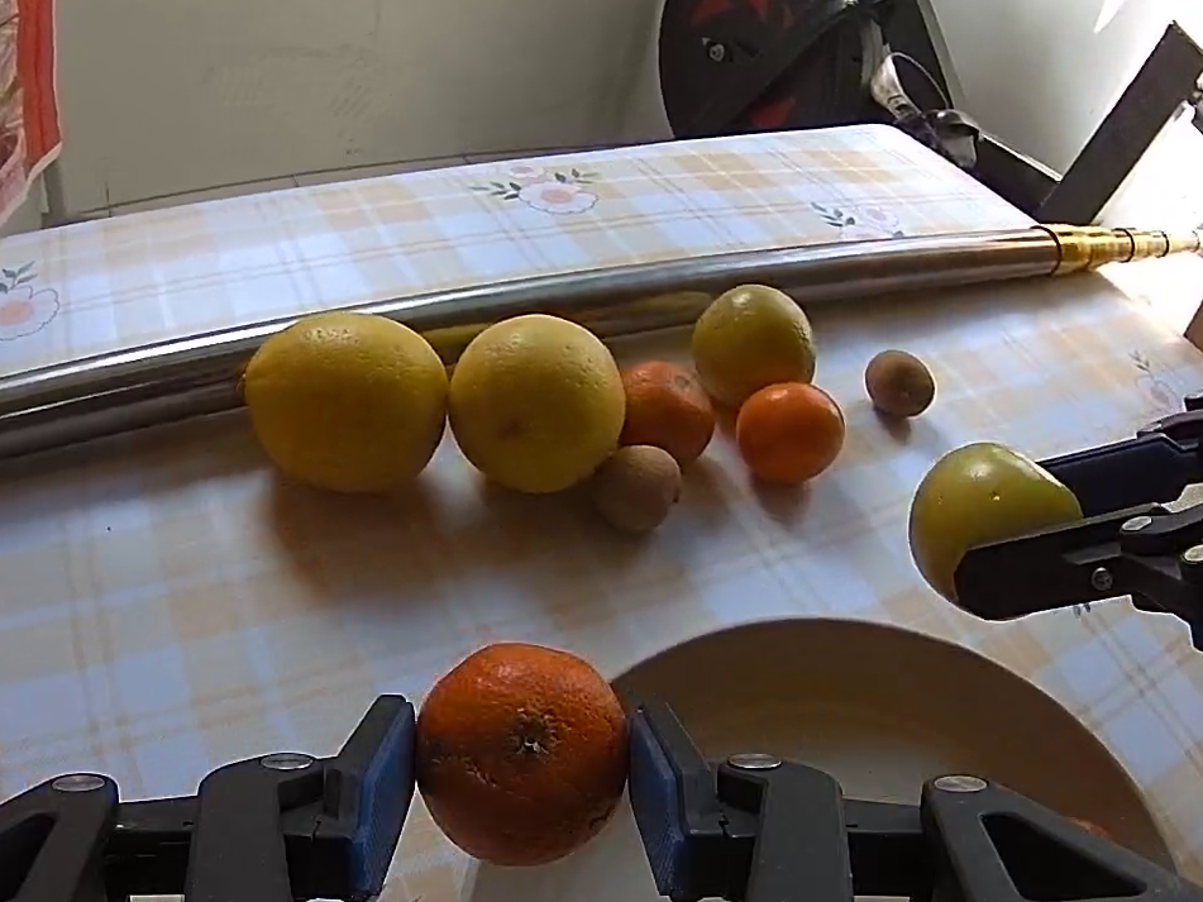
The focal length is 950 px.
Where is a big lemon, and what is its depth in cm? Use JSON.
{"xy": [347, 397], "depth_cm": 26.9}
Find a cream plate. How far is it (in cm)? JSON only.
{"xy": [882, 705], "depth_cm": 24.9}
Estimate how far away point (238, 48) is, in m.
1.22
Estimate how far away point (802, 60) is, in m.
1.12
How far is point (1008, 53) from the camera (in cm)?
110.4
